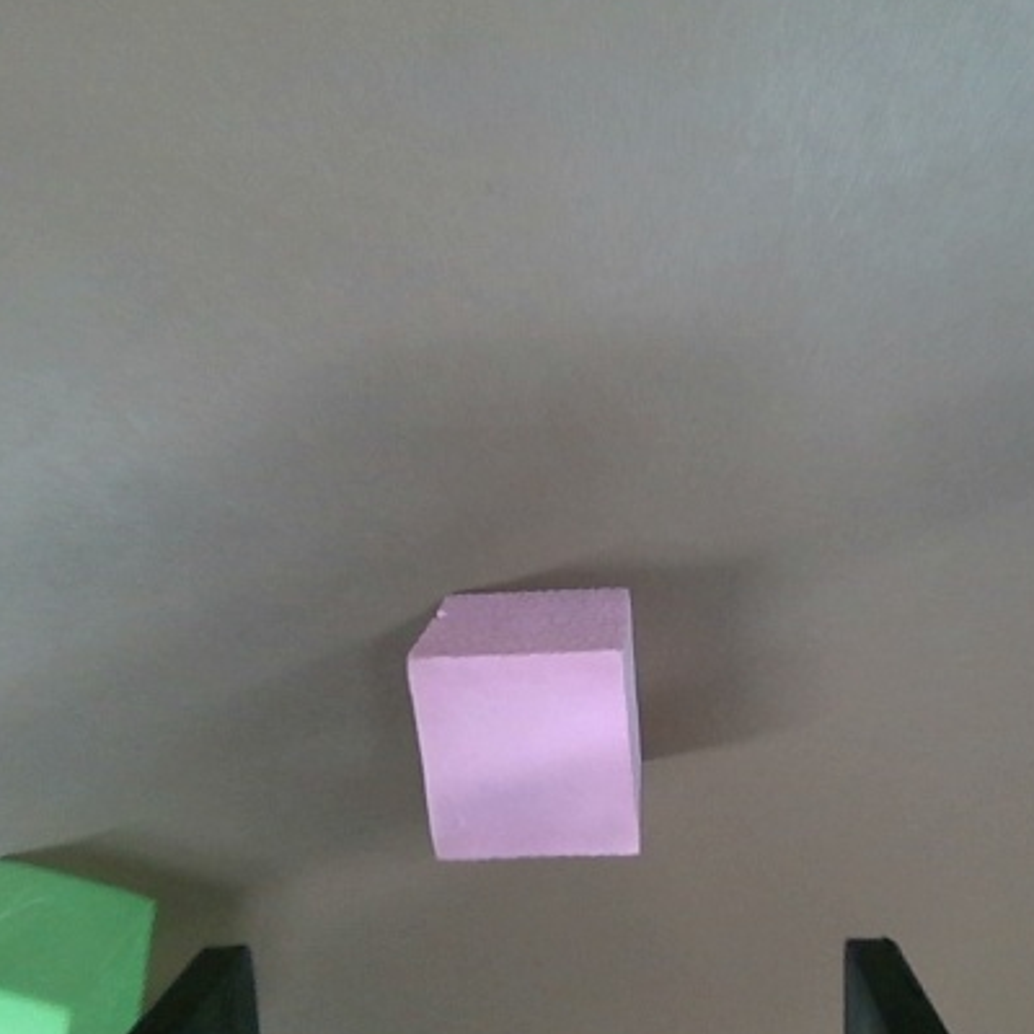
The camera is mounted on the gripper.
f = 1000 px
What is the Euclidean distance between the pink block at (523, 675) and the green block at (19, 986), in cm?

19.6 centimeters

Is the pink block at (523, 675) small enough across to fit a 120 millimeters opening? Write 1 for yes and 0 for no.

1

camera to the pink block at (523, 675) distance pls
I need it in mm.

270 millimeters

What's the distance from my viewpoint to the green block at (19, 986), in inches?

12.3 inches

